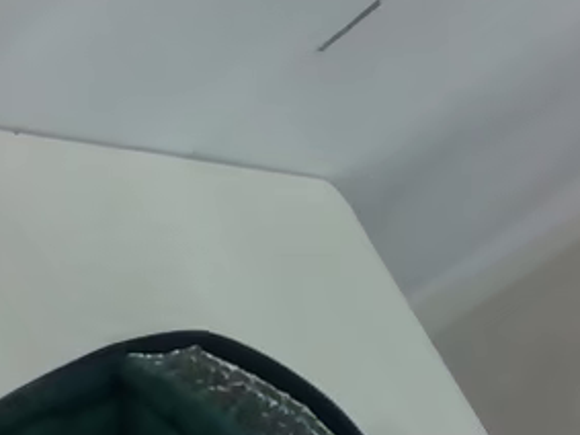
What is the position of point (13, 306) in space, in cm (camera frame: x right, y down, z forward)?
(-11.7, 3.8, 52.3)

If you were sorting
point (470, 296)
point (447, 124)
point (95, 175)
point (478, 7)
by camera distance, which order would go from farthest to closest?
point (470, 296) → point (447, 124) → point (478, 7) → point (95, 175)

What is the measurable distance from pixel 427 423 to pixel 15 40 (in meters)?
0.408

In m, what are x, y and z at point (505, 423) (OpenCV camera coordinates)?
(0.278, 0.268, 1.631)

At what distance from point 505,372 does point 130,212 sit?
3.458 feet

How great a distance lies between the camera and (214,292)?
0.683 metres

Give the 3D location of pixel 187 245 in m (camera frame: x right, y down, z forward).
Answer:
(-0.057, 0.015, 0.692)

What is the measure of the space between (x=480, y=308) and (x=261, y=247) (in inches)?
35.44

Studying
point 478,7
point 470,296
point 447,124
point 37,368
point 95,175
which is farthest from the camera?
point 470,296

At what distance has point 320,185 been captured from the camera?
92.6 cm

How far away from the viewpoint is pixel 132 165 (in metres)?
0.695

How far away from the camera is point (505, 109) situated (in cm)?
99.3

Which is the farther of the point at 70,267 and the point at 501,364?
the point at 501,364

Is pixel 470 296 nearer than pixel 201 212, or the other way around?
pixel 201 212

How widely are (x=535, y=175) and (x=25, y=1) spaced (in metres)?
0.798

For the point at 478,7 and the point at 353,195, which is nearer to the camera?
the point at 478,7

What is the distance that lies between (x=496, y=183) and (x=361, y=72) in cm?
43.4

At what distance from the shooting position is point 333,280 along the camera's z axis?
0.834 m

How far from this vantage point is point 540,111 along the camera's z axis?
3.422 ft

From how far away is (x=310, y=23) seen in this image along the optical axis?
67.5 cm

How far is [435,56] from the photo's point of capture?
2.665ft

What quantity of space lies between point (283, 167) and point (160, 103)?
20.7 cm

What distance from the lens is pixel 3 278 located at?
1.738 ft
